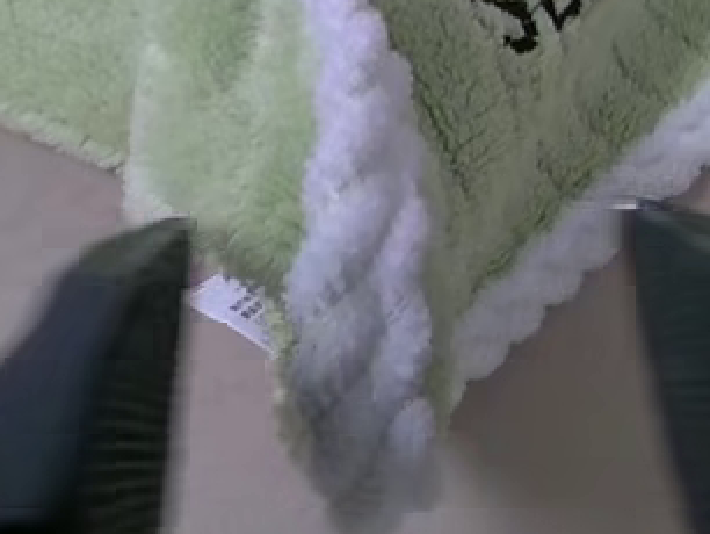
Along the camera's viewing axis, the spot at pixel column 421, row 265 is 88 mm out.
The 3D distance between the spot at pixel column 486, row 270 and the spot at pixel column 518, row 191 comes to 13 mm.
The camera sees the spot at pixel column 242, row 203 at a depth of 108 mm.
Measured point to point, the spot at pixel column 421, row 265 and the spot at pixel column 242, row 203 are 29 mm apart.
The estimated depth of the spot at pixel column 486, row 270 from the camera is 135 mm.
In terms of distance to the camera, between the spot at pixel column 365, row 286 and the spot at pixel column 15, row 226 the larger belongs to the spot at pixel column 15, row 226.
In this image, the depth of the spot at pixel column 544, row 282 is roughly 140 mm.
